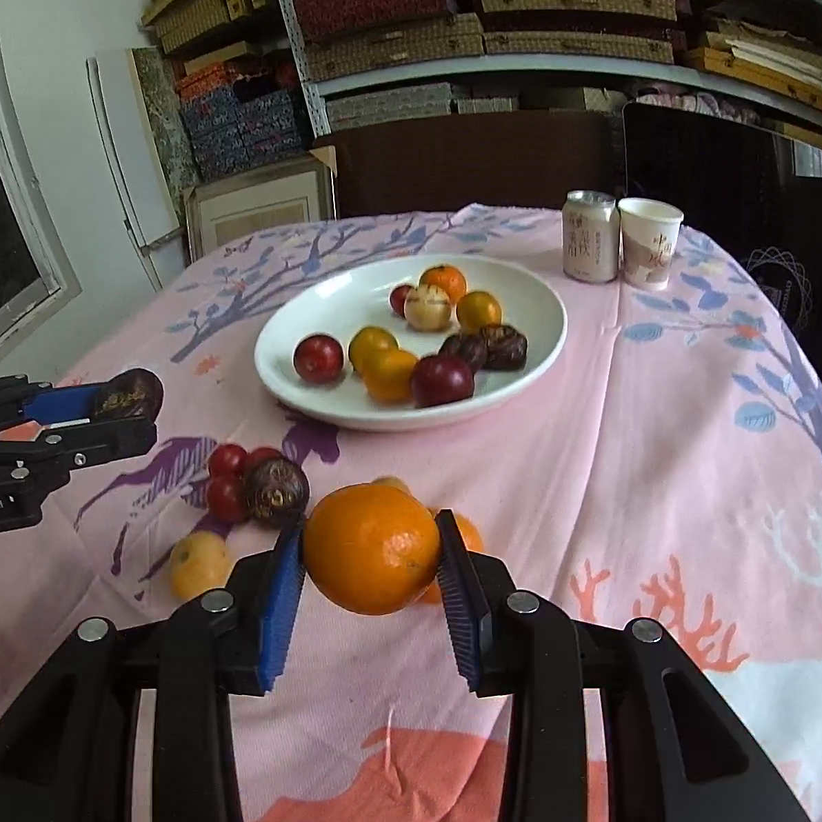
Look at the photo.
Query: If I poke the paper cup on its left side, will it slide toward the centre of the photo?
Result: no
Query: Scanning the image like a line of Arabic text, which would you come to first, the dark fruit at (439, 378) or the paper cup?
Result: the paper cup
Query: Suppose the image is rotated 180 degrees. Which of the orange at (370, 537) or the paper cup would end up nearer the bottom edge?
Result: the paper cup
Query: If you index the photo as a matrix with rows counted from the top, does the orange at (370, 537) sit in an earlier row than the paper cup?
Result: no
